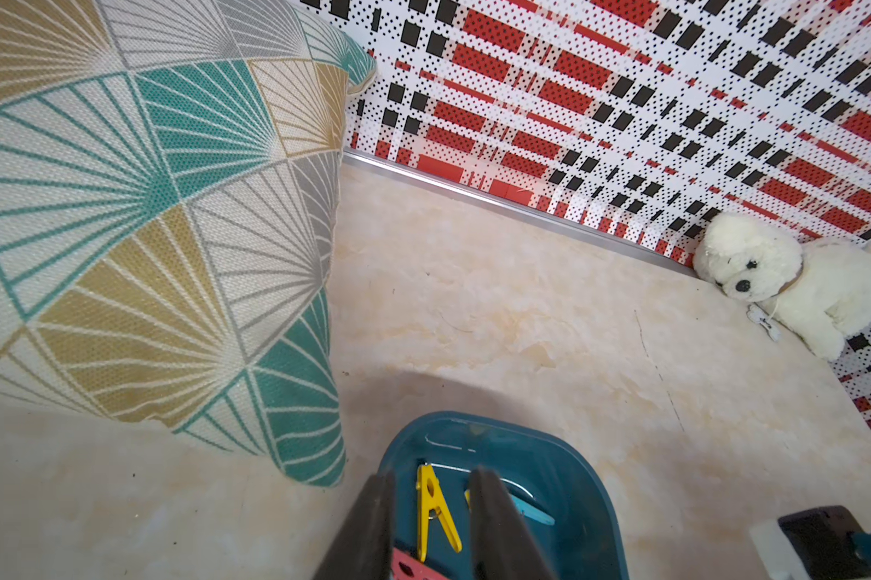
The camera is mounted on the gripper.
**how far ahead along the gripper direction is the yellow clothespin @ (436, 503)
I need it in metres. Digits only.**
0.110

